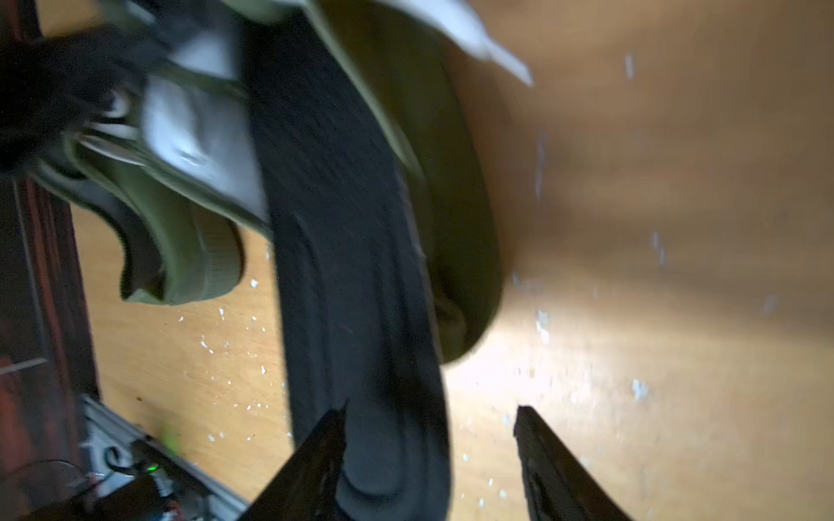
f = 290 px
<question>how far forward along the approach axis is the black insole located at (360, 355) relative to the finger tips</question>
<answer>0.8 in along the approach axis.</answer>
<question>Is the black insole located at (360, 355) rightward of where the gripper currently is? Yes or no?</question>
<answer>no</answer>
